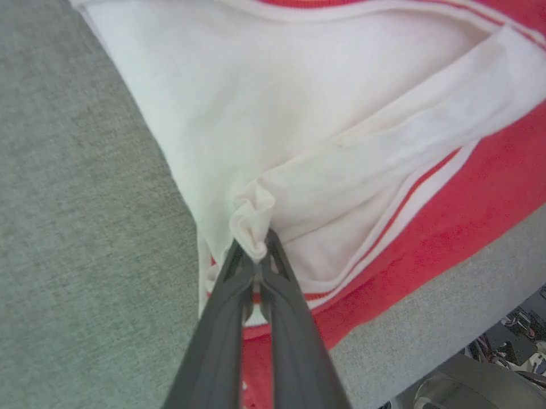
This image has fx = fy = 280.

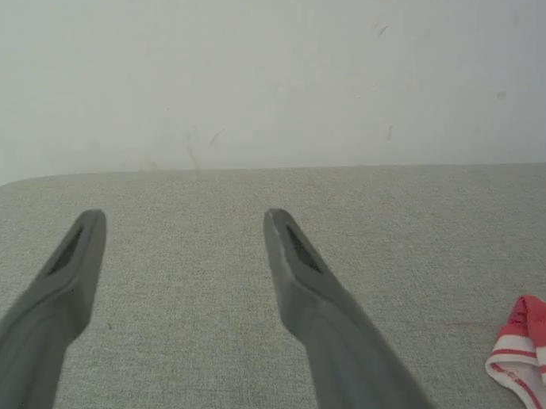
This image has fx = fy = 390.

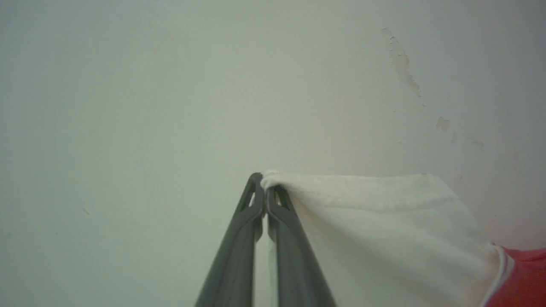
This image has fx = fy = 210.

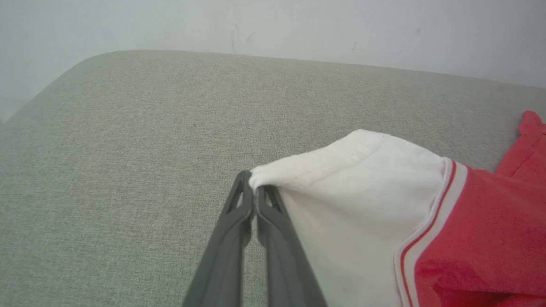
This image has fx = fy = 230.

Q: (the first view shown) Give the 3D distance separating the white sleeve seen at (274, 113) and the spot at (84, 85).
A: 2.5 in
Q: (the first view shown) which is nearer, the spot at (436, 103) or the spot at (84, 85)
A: the spot at (84, 85)
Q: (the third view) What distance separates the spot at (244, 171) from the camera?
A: 9.0 in
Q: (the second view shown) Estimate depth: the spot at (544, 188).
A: 14.1 in
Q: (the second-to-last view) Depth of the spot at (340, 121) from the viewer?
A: 8.1 in
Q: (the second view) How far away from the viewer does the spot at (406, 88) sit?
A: 19.3 in
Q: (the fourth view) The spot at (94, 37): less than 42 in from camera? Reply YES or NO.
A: YES
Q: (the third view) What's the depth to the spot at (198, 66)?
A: 11.1 in
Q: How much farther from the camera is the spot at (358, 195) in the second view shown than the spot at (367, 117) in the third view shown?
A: 6.1 in
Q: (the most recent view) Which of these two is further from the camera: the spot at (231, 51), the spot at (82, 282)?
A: the spot at (231, 51)
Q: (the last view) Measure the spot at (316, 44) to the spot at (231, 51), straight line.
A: 7.3 in
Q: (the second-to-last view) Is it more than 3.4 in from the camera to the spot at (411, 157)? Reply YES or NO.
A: YES
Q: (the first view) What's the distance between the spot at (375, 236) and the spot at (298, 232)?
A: 1.4 in
